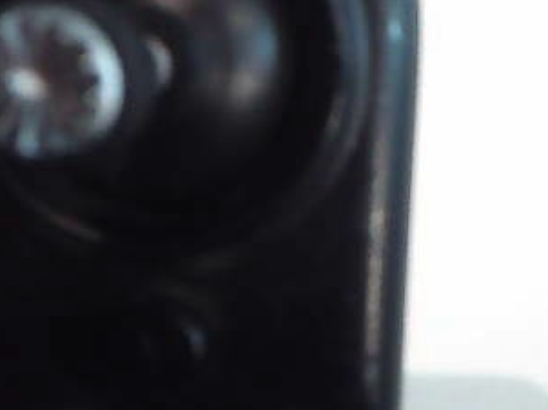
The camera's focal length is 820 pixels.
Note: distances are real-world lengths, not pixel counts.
From the point at (x=147, y=282) to the point at (x=376, y=370) it is 0.02 metres.
Judging by eye, the point at (x=184, y=380) is 0.07 metres from the camera.
The camera is separated from the remote control at (x=138, y=191) by 0.07 metres.
From the lens, the point at (x=443, y=336) is about 0.11 metres away.
The depth of the point at (x=376, y=370) is 0.07 metres.
